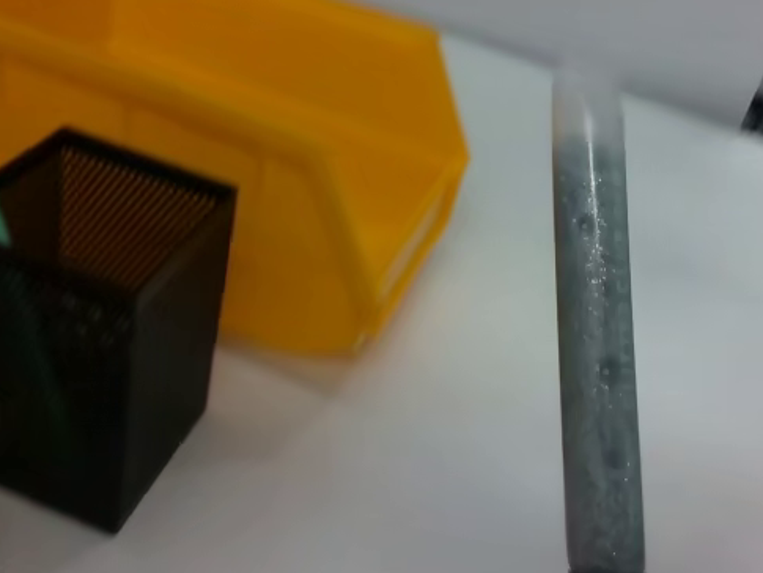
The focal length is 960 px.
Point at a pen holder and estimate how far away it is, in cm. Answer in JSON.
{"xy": [84, 323], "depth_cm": 29.9}
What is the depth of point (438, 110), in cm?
48.5
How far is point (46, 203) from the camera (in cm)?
35.6
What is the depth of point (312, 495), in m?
0.38
